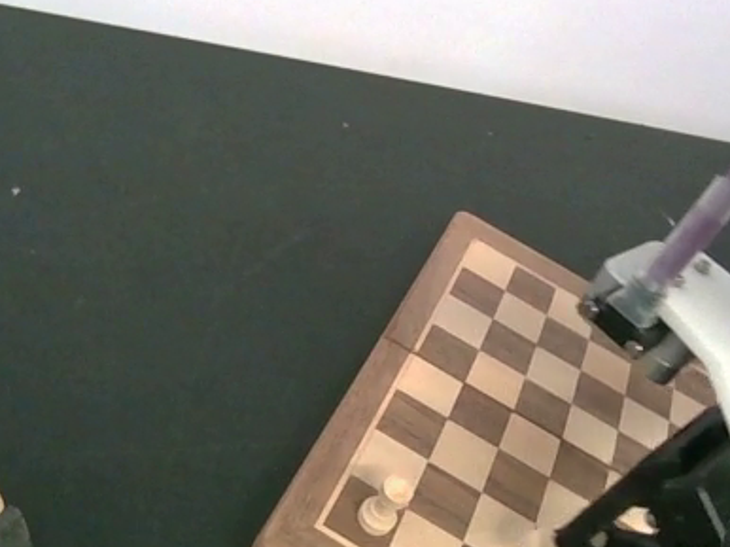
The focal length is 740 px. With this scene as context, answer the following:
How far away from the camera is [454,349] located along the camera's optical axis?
41.4 cm

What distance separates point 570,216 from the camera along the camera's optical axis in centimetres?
58.9

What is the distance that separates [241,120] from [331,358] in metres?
0.211

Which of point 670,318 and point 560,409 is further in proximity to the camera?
point 560,409

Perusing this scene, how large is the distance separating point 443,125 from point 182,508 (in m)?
0.396

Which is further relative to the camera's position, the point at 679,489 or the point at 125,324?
the point at 125,324

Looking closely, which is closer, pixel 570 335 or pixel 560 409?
pixel 560 409

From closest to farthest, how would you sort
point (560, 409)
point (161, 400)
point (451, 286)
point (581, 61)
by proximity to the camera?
1. point (161, 400)
2. point (560, 409)
3. point (451, 286)
4. point (581, 61)

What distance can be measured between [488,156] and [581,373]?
0.235 meters

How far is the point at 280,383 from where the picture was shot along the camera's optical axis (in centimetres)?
39.1

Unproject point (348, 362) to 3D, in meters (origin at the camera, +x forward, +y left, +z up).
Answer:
(0.414, 0.009, -0.050)

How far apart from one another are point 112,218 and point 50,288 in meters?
0.064

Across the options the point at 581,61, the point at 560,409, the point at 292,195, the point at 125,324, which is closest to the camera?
the point at 125,324

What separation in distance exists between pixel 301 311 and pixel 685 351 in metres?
0.244

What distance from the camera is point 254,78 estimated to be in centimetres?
57.8

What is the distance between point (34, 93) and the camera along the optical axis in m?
0.484

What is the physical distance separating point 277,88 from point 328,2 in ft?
0.334

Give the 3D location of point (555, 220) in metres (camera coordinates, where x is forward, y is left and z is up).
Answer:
(0.578, -0.148, 0.041)

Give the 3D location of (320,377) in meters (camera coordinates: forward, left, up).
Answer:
(0.401, 0.024, -0.057)

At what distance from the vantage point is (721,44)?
2.423 feet

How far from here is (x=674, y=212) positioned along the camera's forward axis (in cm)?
64.5

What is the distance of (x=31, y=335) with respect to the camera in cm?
36.2

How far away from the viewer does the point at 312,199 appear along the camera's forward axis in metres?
0.500
